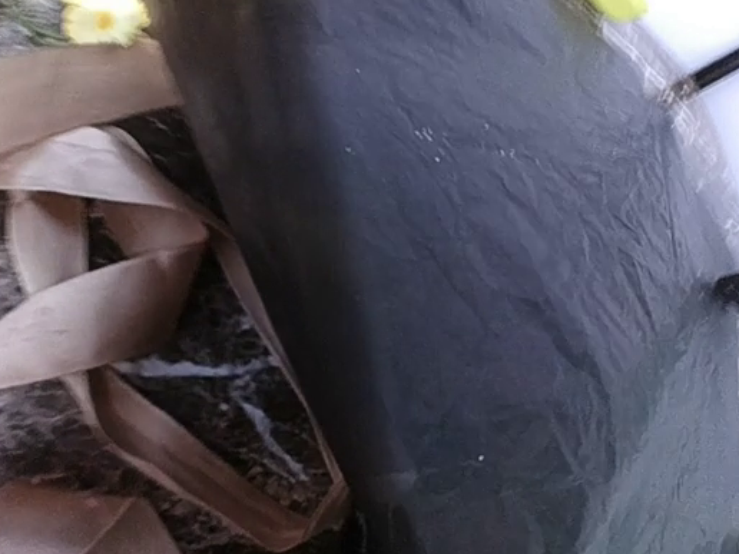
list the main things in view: tan ribbon, dark crinkly sheet, dark veined surface, small yellow flower
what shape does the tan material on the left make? It's a long flat strip that folds and twists into loose loops.
Give the depth of the point near <79, 335> relative to the camera. I need it in centimeters. 12.0
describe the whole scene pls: A large dark grey, wrinkled sheet fills the middle and right of the view. To its left, a tan ribbon lies in loops on a dark marbled surface with white veins. A pale yellow flower shows at the top left, and there are white and black parts at the right edge.
How far are the point near <79, 335> and the point at <407, 103> from each other in centimeters? 14.0
